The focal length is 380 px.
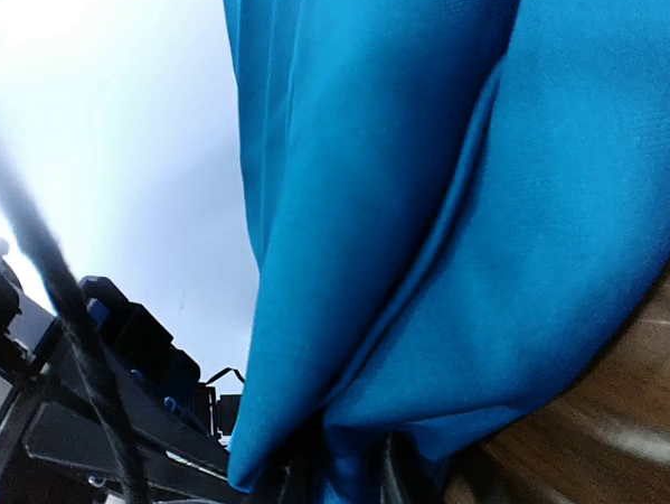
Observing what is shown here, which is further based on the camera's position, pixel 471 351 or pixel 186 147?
pixel 186 147

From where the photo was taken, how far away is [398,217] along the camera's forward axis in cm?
6.9

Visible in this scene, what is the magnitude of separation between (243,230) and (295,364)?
2.001ft

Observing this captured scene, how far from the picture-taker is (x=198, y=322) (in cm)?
68.0

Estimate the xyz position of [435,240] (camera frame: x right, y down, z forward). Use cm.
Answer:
(1.9, -0.2, 7.0)

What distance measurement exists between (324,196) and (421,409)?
0.04m

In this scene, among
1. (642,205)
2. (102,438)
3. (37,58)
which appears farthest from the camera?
(37,58)

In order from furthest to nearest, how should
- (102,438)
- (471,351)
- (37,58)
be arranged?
(37,58) → (102,438) → (471,351)

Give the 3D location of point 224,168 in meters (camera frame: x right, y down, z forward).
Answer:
(-0.192, -0.144, 0.628)

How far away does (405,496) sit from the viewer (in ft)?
0.21

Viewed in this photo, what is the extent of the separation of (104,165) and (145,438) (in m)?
0.63

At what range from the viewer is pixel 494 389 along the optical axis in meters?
0.06

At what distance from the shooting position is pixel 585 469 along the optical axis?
0.165ft

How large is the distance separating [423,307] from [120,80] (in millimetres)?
687

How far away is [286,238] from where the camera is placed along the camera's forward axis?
0.249ft

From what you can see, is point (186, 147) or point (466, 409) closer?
point (466, 409)

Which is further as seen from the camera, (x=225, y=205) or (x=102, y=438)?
(x=225, y=205)

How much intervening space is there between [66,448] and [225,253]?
0.60 m

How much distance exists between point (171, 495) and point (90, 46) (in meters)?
0.72

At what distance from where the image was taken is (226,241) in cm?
65.8

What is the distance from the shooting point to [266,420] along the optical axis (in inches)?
2.97

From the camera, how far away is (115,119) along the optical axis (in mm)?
555

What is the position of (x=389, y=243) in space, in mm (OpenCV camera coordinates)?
(10, -2, 70)
